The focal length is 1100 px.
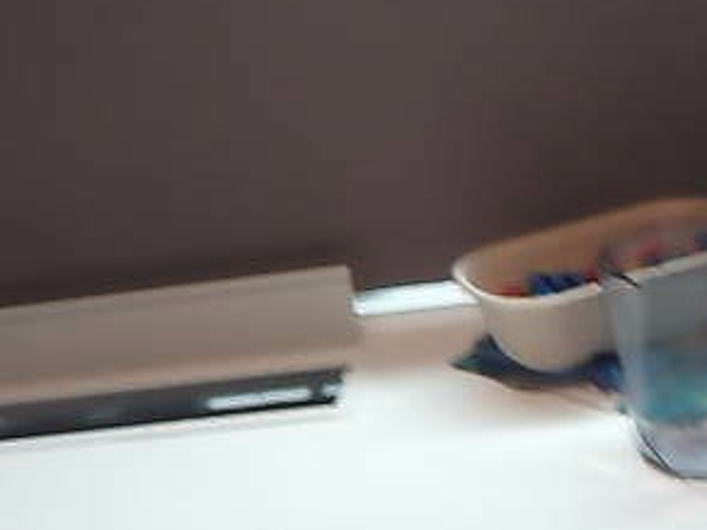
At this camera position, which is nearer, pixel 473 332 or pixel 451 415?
pixel 451 415

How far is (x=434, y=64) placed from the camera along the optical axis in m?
0.714

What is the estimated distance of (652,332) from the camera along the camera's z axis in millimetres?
504

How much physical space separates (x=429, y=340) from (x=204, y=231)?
18.1 cm

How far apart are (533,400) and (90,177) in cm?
36.2

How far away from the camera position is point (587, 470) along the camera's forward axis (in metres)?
0.550

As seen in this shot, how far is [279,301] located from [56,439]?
163 millimetres

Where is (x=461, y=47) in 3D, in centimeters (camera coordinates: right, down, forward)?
(7.0, -14.2, 70.6)

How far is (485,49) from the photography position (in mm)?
702

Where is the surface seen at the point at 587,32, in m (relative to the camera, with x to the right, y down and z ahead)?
(0.149, -0.148, 0.685)

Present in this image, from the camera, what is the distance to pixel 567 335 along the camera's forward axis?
2.025 ft

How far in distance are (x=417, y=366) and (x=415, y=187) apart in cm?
12.6

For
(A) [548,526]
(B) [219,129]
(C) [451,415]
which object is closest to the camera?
(A) [548,526]

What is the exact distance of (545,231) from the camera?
0.743 metres

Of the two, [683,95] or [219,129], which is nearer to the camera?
[683,95]

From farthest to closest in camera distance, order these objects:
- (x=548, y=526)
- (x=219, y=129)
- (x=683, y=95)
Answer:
(x=219, y=129) > (x=683, y=95) > (x=548, y=526)

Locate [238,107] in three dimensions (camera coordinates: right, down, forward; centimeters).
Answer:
(-7.9, -10.8, 75.4)

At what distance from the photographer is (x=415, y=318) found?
30.79 inches

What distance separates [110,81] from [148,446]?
255 mm

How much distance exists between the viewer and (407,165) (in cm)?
74.5

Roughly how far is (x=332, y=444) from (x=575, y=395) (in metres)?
0.140

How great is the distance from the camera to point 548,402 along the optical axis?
0.624m

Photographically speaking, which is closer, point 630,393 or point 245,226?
point 630,393
